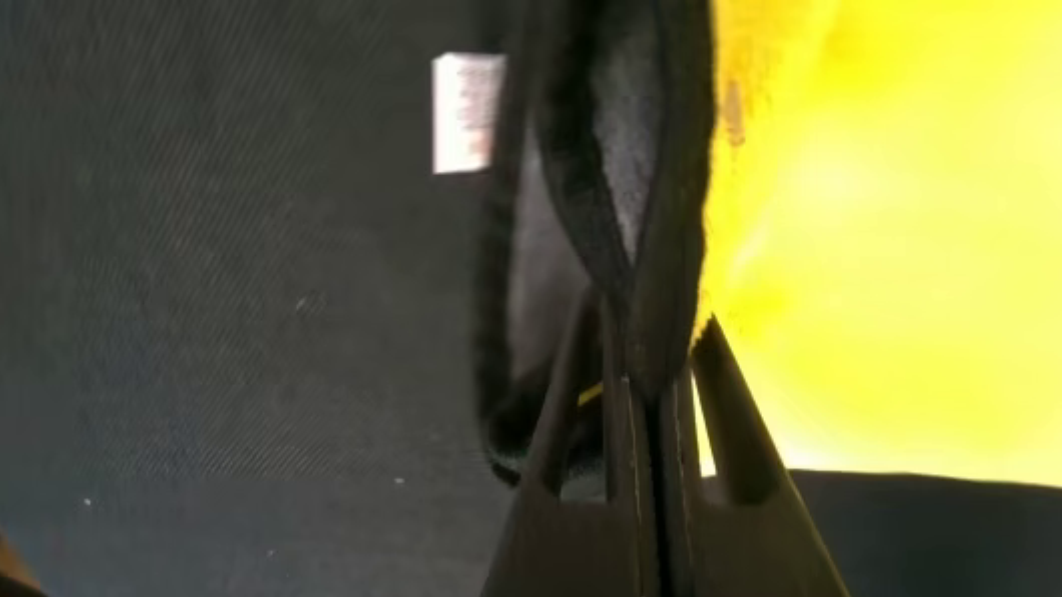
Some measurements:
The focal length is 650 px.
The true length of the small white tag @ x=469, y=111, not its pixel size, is 2.8cm.
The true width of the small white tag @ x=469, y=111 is 1.6cm.
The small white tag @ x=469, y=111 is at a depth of 16.2cm.
